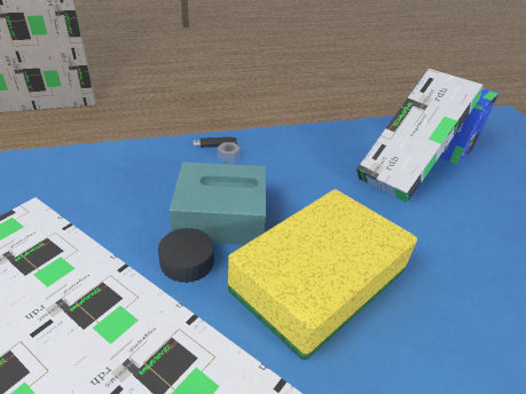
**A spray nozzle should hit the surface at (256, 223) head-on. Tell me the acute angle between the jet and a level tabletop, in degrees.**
0

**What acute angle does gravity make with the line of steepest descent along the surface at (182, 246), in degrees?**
90

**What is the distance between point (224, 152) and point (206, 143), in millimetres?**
30

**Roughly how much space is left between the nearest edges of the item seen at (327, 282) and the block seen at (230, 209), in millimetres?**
13

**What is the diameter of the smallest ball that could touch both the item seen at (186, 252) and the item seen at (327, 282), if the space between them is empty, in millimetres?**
19

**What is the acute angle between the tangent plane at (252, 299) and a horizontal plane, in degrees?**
89

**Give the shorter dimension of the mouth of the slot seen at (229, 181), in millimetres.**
13

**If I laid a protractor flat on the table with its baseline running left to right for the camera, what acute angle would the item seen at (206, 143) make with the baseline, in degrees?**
9

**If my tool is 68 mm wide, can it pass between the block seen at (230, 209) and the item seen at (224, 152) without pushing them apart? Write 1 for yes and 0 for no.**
0

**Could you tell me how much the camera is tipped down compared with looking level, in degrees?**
39

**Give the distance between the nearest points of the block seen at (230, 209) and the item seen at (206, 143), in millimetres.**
70

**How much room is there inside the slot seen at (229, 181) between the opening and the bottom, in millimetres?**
5

